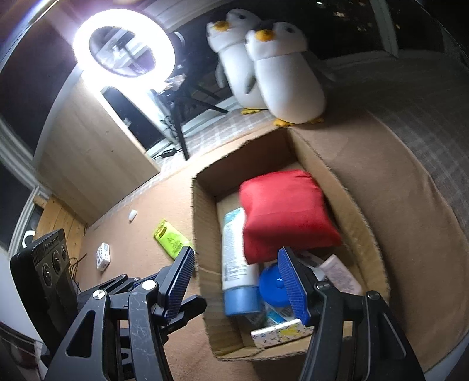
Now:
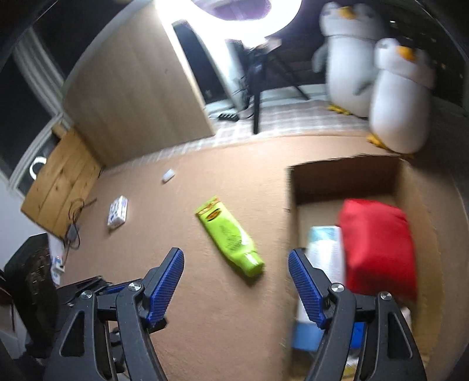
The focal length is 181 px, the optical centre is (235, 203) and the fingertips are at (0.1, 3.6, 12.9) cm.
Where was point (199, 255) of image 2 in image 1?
[159, 265]
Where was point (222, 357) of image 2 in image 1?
[190, 342]
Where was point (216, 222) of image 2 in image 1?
[164, 236]
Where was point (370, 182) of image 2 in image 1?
[273, 159]
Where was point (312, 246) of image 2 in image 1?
[224, 228]
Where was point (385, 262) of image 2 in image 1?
[279, 218]
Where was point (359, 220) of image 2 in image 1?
[252, 193]
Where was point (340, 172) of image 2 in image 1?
[242, 162]
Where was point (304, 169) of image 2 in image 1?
[208, 173]
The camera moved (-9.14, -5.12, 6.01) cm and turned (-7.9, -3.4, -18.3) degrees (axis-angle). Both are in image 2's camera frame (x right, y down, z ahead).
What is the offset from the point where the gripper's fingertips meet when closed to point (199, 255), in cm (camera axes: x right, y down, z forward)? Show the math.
Same point in image 1: (159, 265)
Lens distortion: too large to triangulate
Estimated depth ~ 26.5 cm
Right of the camera ~ -5.5 cm
Down from the camera ~ 7.9 cm
Offset = (right, down, depth) - fingertips = (-5.5, 7.9, 26.5) - (0.1, 3.6, 12.9) = (-5.6, 4.3, 13.6) cm
Between the fingers? no
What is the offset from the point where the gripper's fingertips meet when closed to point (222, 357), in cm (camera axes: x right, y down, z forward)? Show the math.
Same point in image 1: (190, 342)
Lens distortion: too large to triangulate
Estimated depth ~ 16.9 cm
Right of the camera ~ -1.7 cm
Down from the camera ~ 19.7 cm
Offset = (right, down, depth) - fingertips = (-1.7, 19.7, 16.9) - (0.1, 3.6, 12.9) = (-1.8, 16.1, 4.0) cm
Between the fingers? no
